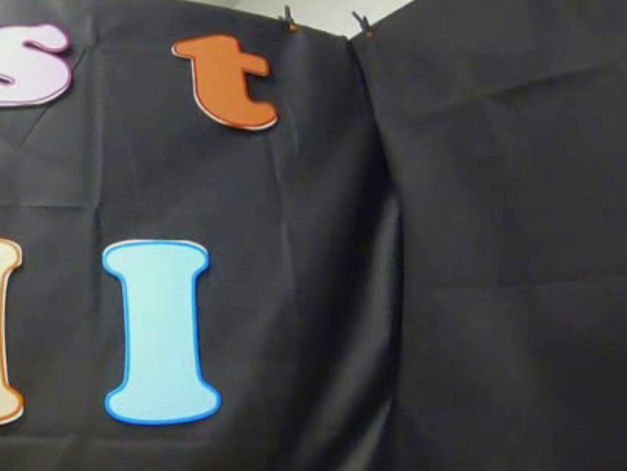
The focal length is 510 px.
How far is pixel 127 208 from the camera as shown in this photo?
0.745 m

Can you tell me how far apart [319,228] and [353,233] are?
0.084 m

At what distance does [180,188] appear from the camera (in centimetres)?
80.7

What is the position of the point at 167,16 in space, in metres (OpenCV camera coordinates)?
(-0.239, -0.549, 0.970)

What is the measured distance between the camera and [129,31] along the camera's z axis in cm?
90.0

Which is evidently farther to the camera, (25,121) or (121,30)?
(121,30)

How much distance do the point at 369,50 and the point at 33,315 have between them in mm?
1044

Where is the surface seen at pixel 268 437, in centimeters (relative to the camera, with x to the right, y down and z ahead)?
(-5.4, 35.3, 72.6)

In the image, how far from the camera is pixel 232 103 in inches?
36.93

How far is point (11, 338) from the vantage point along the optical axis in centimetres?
57.2

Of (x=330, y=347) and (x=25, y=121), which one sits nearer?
(x=25, y=121)

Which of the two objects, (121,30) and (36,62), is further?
(121,30)

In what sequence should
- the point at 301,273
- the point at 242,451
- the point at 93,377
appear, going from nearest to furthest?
the point at 93,377
the point at 242,451
the point at 301,273

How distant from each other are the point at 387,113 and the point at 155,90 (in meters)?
0.517

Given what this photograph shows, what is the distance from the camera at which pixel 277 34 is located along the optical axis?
1.115 meters

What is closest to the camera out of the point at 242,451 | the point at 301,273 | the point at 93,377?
the point at 93,377

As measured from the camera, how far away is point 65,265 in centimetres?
65.7

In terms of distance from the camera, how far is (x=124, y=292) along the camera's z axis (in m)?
0.687

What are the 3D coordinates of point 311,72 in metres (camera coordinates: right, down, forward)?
(0.036, -0.415, 1.098)

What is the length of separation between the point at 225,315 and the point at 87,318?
0.217 m

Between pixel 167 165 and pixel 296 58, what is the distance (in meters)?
0.496

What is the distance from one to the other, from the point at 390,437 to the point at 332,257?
391 millimetres

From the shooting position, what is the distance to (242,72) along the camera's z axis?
3.244ft
